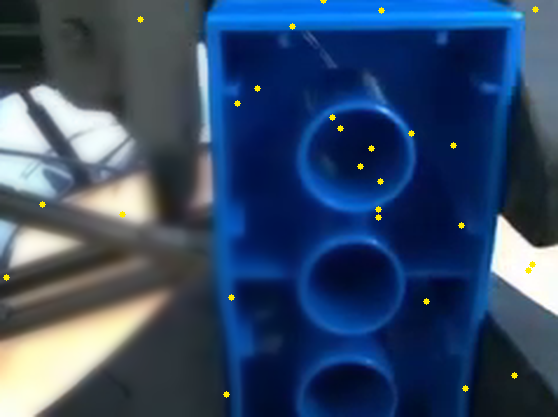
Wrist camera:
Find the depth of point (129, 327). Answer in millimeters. 647 millimeters
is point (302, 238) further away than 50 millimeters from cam yes
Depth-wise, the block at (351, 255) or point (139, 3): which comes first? the block at (351, 255)
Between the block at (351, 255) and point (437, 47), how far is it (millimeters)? 27 millimeters
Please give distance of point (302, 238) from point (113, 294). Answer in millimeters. 602 millimeters
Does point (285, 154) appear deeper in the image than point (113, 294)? no
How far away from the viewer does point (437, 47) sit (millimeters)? 82 millimeters
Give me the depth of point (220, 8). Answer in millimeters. 83 millimeters
